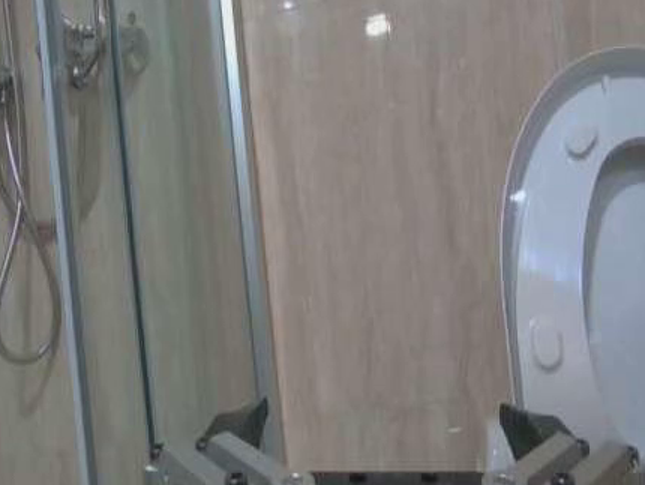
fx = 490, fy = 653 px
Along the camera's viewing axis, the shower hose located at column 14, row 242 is 99.4 cm out.
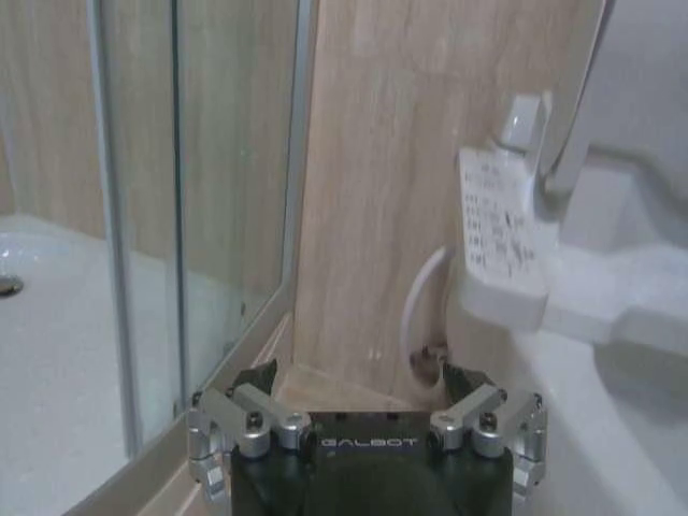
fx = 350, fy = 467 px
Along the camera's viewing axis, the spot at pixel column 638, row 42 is 30.2 cm out.
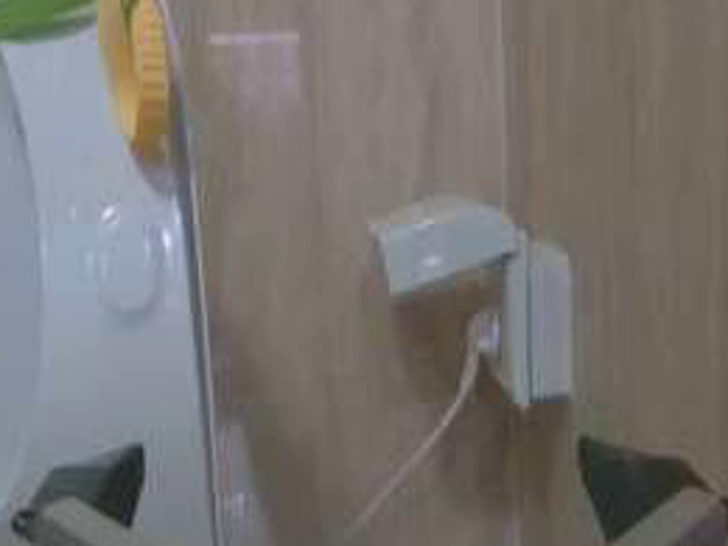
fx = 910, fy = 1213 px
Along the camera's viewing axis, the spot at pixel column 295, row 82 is 78.1 cm out.
